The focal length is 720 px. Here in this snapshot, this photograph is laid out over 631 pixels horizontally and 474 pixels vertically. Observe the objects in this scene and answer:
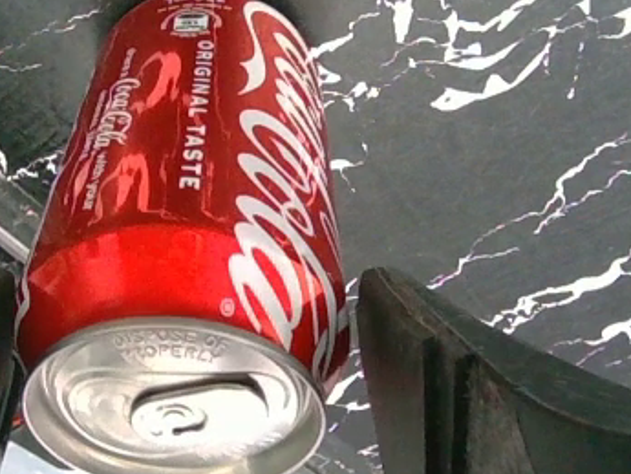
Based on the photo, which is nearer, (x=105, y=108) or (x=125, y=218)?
(x=125, y=218)

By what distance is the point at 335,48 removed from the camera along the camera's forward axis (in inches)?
8.16

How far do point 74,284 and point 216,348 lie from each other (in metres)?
0.026

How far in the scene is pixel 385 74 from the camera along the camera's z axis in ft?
0.704

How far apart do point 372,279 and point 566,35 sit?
0.105m

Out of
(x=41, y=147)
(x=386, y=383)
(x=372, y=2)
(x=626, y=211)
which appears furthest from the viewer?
(x=626, y=211)

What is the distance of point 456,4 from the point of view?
7.91 inches

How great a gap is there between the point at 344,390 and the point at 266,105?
0.199m

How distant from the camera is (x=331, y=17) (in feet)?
0.658

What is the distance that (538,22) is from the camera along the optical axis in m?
0.207

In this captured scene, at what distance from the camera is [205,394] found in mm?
124

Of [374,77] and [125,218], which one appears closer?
[125,218]

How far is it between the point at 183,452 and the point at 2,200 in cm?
14.0

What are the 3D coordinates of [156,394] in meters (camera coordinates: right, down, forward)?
(-0.028, 0.027, 0.125)

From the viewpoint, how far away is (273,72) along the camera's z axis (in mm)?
167

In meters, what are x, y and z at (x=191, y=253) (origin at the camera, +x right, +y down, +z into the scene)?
(-0.021, 0.003, 0.118)

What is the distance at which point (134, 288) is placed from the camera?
0.115 meters

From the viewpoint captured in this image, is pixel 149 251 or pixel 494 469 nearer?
pixel 494 469

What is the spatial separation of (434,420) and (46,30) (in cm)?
15.1

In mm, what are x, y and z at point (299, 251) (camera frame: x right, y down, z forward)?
(-3, 3, 131)

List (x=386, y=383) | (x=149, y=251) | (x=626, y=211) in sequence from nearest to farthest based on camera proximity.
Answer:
(x=149, y=251), (x=386, y=383), (x=626, y=211)

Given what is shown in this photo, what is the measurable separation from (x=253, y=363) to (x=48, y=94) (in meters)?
0.130

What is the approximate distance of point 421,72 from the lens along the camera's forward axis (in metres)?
0.216
